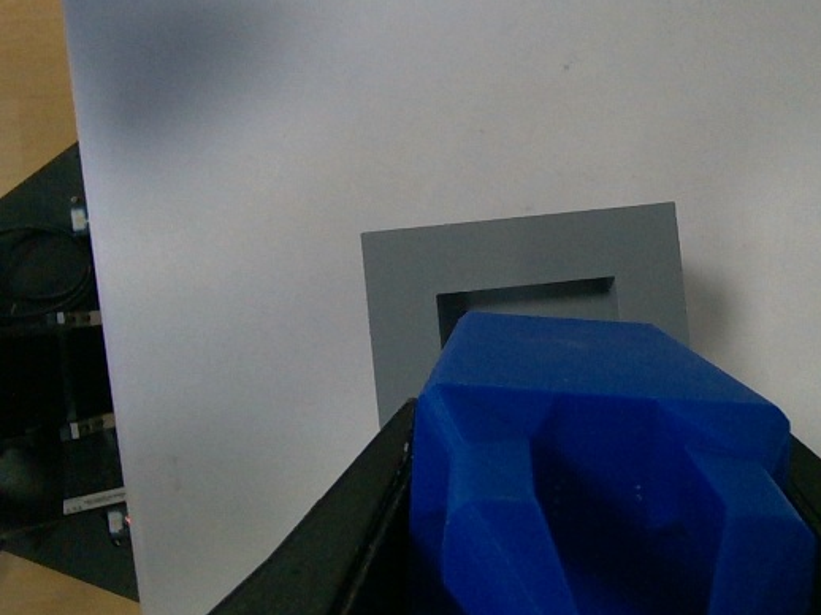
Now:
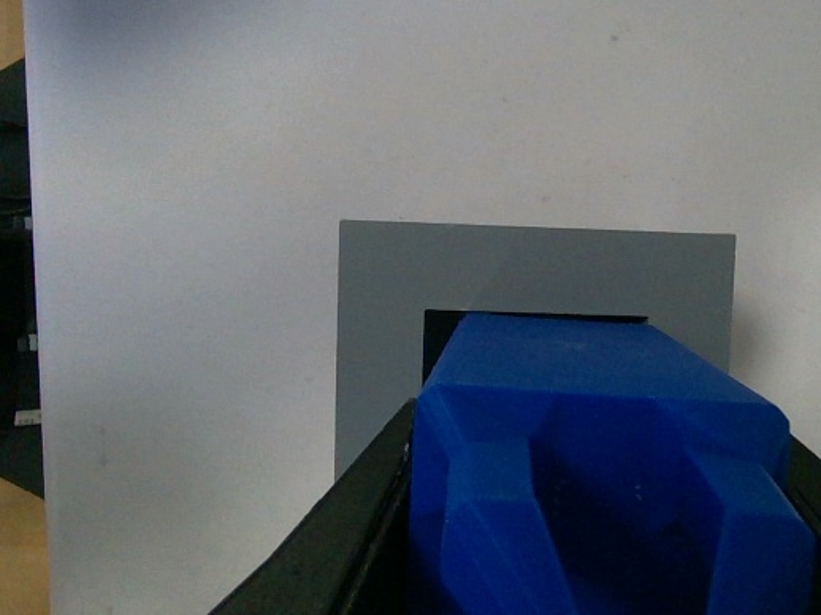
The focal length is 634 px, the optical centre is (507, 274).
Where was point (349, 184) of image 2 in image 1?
[361, 220]
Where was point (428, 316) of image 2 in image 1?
[440, 301]
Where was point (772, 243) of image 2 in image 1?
[727, 219]
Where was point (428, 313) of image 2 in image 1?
[440, 298]
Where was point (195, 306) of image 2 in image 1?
[243, 341]
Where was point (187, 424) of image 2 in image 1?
[247, 443]
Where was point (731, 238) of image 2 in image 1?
[671, 205]
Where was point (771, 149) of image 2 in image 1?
[713, 140]
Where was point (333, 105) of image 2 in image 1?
[339, 156]
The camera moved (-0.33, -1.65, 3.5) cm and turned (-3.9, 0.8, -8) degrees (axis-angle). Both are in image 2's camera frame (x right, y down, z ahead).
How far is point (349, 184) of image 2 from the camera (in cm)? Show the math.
Same point in image 1: (361, 220)
Lens distortion: small
Corrected for the turn = (361, 220) rotated by (3.9, -0.8, 8) degrees = (362, 155)
Shift in y = 155 - 184 = -29 px
Pixels from centre = 155 - 274 = -119 px
Depth = (focal length · move down - pixels from centre · move ahead) / shift = (634 · (-1.65) - (-119) · 3.5) / (-29) = (-1046.1 - (-416.5)) / (-29) = -629.6 / (-29) = 21.7 cm
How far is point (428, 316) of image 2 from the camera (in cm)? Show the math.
Same point in image 1: (440, 301)
Lens distortion: small
Corrected for the turn = (440, 301) rotated by (3.9, -0.8, 8) degrees = (431, 248)
Shift in y = 248 - 316 = -68 px
Pixels from centre = 248 - 274 = -26 px
Depth = (focal length · move down - pixels from centre · move ahead) / shift = (634 · (-1.65) - (-26) · 3.5) / (-68) = (-1046.1 - (-91)) / (-68) = -955.1 / (-68) = 14.0 cm
